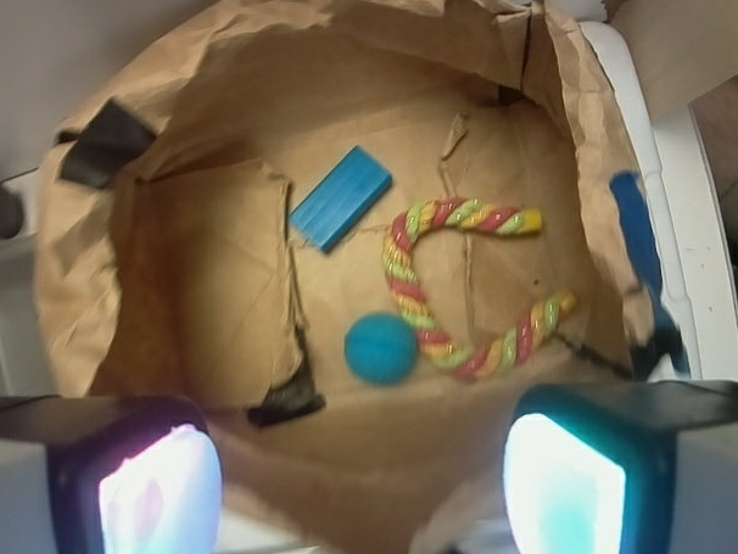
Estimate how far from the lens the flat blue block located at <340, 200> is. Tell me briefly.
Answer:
23.7 centimetres from the camera.
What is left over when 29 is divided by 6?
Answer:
The remainder is 5.
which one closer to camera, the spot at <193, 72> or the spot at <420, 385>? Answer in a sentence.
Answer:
The spot at <193, 72> is nearer.
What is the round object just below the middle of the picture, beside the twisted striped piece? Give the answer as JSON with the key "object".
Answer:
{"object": "blue ball"}
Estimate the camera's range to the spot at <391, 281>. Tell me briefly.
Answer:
23.6 centimetres from the camera.
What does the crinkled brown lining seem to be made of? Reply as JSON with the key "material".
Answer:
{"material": "paper"}
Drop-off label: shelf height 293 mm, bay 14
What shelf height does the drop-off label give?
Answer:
293 mm
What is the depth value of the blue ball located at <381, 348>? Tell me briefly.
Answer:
Roughly 21.4 centimetres from the viewpoint.
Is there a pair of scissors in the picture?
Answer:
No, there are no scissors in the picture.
